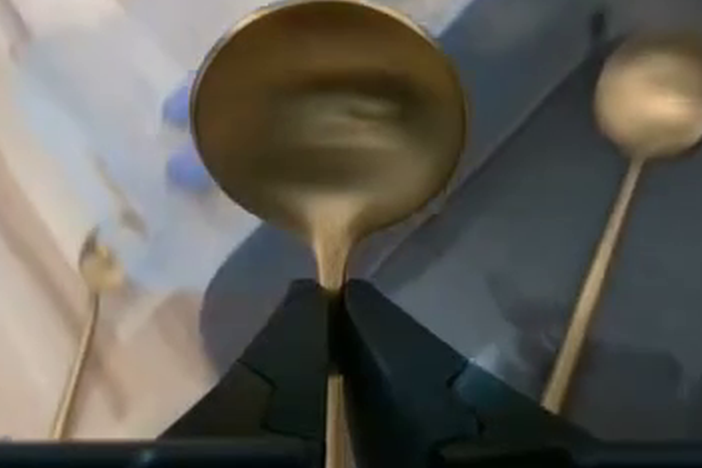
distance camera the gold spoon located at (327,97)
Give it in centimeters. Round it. 10 centimeters
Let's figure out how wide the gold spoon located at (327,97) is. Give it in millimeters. 41 millimeters
